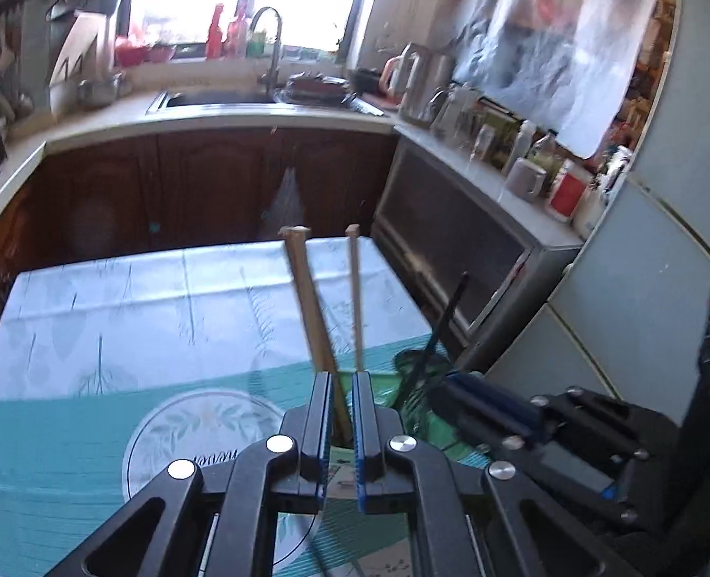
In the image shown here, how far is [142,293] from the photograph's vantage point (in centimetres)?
39.6

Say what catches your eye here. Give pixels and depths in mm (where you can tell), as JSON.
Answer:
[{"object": "green utensil holder", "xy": [416, 409]}, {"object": "sink", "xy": [228, 97]}, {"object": "grey cabinet", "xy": [459, 257], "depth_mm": 824}]

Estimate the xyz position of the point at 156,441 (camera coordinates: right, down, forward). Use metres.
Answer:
(-0.208, 0.161, 0.265)

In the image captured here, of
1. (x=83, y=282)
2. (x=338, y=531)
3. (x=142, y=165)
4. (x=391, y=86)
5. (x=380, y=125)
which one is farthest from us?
(x=391, y=86)

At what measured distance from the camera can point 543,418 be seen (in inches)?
4.67

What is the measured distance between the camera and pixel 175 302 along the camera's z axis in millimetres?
402

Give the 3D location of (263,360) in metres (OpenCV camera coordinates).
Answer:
(-0.111, 0.087, 0.376)

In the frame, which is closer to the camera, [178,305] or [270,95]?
[178,305]

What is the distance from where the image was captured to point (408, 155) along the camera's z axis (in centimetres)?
93.8

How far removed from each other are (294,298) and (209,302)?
0.123 m

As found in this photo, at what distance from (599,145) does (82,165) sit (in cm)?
133.9

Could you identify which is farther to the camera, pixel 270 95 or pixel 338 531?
pixel 270 95

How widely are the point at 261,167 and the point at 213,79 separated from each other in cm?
59.5

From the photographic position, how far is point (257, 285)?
46.3cm

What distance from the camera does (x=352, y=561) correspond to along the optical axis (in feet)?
0.750

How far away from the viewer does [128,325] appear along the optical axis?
1.157 ft

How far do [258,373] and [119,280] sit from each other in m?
0.274

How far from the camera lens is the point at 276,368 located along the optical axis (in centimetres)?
37.2
